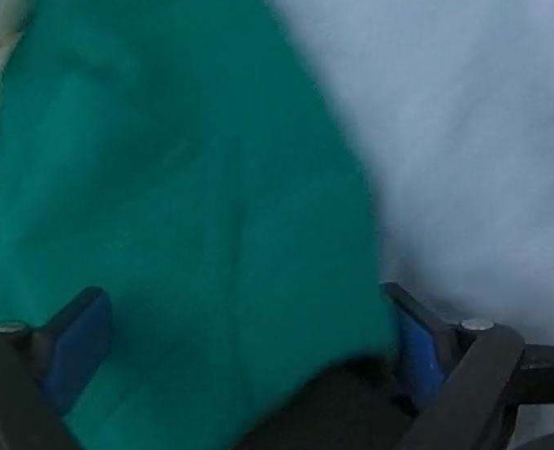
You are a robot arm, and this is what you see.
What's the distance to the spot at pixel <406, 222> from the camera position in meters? 0.151
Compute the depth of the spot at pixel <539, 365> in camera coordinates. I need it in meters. 0.088
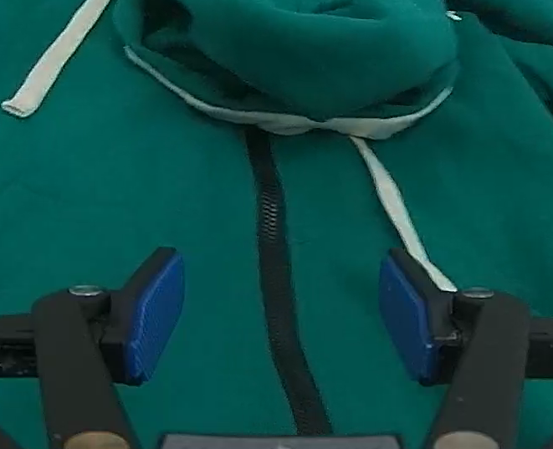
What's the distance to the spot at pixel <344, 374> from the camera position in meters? 0.254
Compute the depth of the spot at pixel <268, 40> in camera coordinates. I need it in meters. 0.298
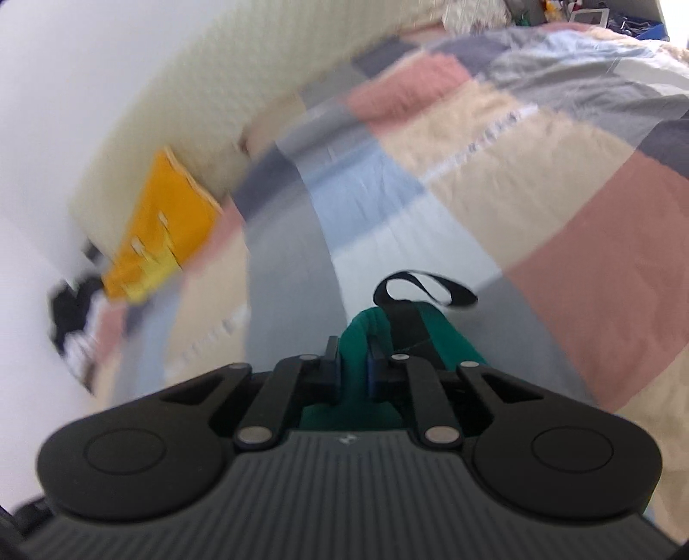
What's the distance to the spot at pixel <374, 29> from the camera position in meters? 0.762
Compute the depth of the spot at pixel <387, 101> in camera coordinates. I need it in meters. 0.578
